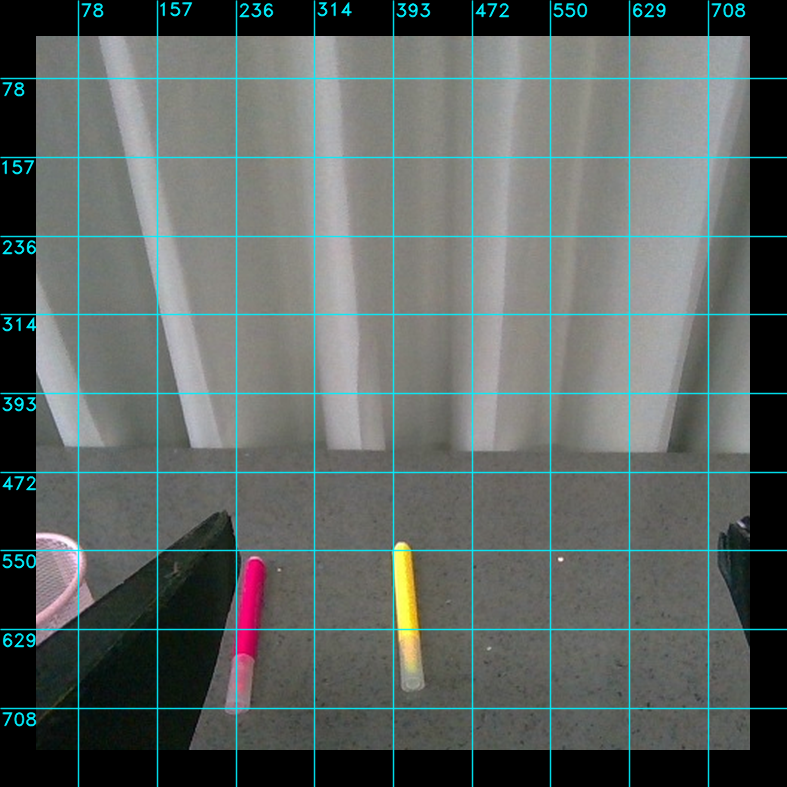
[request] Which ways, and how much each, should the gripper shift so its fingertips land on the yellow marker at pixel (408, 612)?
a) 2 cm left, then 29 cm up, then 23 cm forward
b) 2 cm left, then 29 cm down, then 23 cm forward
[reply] b
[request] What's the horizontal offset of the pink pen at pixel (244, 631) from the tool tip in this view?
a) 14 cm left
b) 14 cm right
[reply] a
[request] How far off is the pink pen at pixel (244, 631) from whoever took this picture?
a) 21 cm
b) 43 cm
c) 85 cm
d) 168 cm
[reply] b
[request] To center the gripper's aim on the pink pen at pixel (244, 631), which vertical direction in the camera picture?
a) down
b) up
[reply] a
